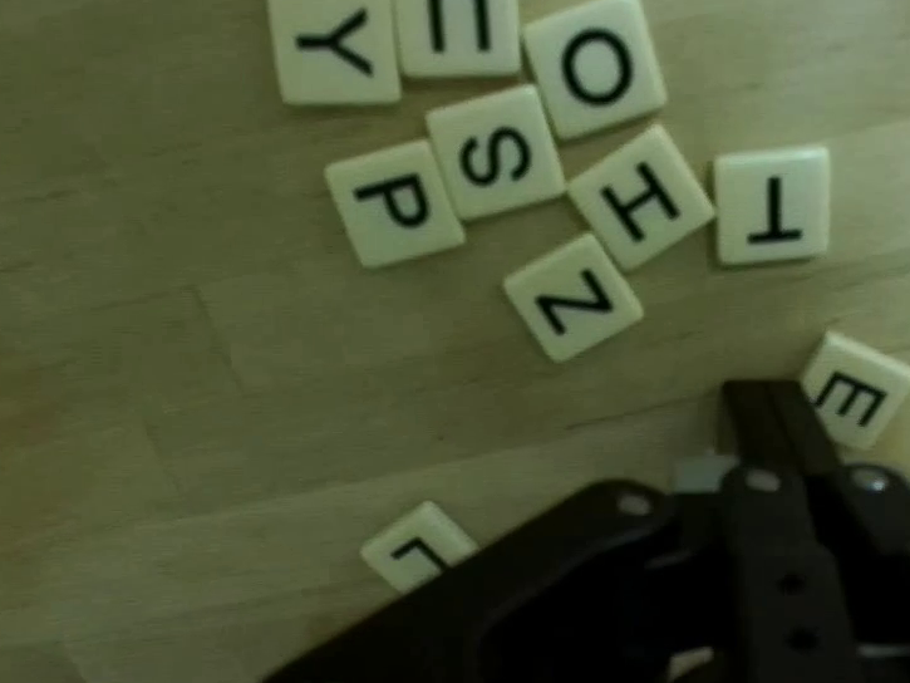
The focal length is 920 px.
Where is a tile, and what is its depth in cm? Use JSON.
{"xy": [591, 52], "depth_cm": 14.2}
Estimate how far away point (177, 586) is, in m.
0.195
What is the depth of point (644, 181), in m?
0.151
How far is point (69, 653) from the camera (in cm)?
20.3
